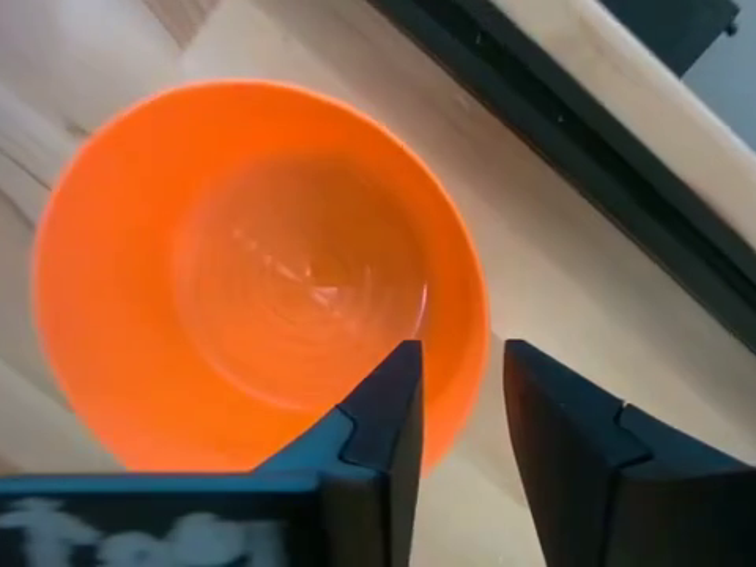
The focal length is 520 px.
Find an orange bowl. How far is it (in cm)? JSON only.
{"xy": [255, 249], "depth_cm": 17.4}
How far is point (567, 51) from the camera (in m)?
0.143
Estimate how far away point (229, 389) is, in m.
0.179
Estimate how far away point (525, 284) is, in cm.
17.3
